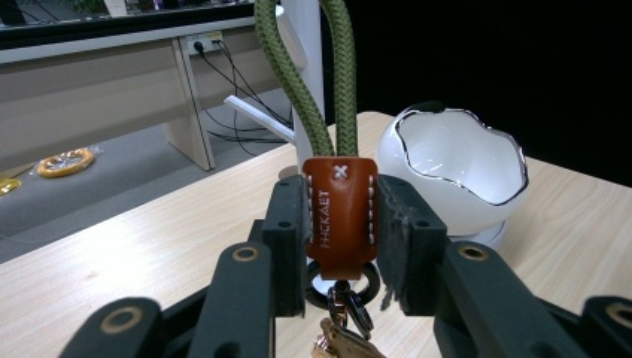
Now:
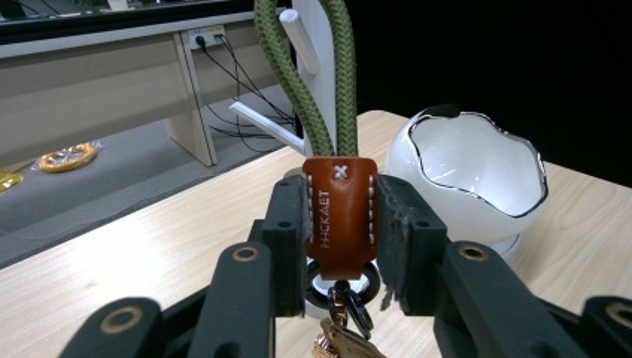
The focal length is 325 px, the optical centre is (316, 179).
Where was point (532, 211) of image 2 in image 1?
[513, 199]
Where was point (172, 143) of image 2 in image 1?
[170, 148]
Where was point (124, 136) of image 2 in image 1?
[122, 141]
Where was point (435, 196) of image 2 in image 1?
[421, 186]
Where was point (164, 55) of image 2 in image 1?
[162, 61]
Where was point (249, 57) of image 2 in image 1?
[247, 62]
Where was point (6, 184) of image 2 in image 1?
[5, 189]
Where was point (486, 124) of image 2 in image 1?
[471, 120]
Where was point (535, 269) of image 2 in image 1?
[519, 257]
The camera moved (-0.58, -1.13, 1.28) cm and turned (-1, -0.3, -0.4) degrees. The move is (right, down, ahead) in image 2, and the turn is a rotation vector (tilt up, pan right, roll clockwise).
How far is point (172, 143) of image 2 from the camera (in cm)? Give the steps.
In image 1: (170, 148)
Lens distortion: small
With the camera's turn undone = (170, 148) rotated by (1, 0.3, 0.4) degrees = (172, 141)
Shift in y = 141 − 143 = -2 px, too small to triangulate
Estimated depth ≈ 193.9 cm
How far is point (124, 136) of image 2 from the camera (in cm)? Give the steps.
In image 1: (122, 141)
Lens distortion: small
With the camera's turn undone = (122, 141) rotated by (1, 0.3, 0.4) degrees = (124, 134)
Shift in y = 134 − 136 = -2 px, too small to triangulate
Estimated depth ≈ 205.4 cm
